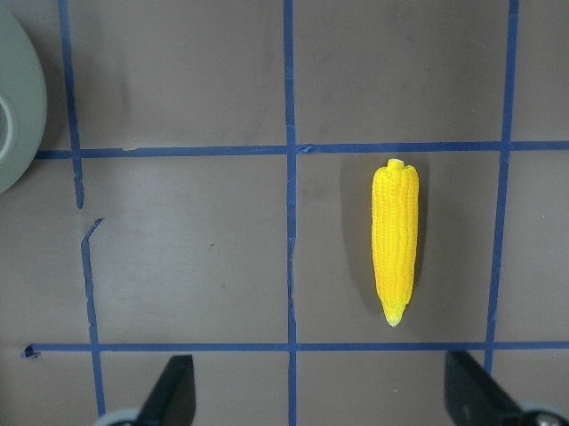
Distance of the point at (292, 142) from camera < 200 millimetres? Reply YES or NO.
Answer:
NO
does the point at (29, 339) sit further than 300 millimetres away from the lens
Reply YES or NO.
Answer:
YES
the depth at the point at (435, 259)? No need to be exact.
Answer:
481 millimetres
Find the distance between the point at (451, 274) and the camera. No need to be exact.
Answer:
483 millimetres
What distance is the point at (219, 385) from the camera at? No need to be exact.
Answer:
516 millimetres
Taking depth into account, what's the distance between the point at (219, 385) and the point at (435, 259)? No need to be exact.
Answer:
306 millimetres
